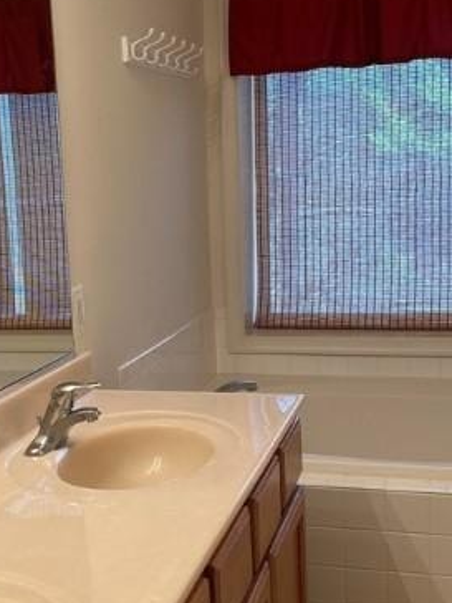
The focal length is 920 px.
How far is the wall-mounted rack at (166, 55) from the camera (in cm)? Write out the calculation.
Edge pixels: (119, 42), (202, 58)
True size ≈ 27.5 cm
Apparent size = √((202 - 119)² + (58 - 42)²) = 85 px
Distance = focal length × true size / apparent size = 920 × 27.5 / 85 = 297.6 cm
